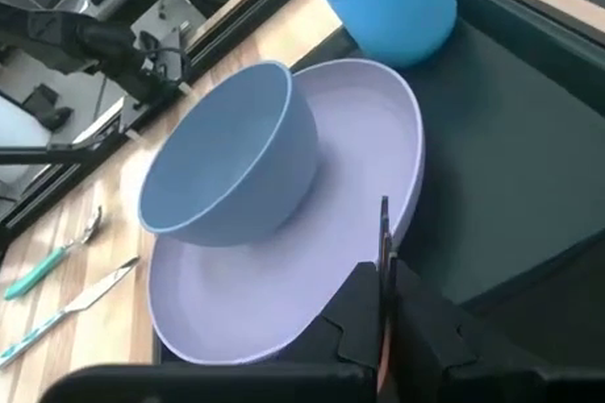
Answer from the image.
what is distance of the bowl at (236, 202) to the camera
I'd estimate 25.3 cm.

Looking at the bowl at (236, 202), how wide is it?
About 12.1 cm.

